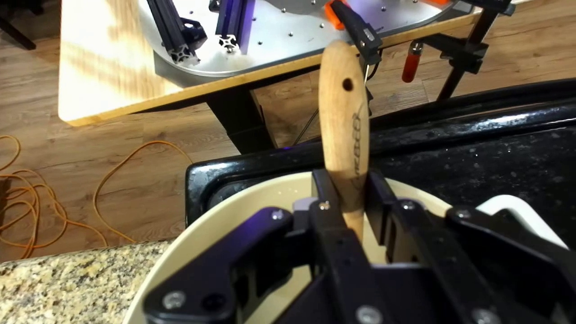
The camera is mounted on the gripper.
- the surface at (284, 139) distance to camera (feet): 4.5
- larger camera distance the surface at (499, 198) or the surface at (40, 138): surface at (40, 138)
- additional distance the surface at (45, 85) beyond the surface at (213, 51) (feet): 4.0
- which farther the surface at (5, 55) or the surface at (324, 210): surface at (5, 55)
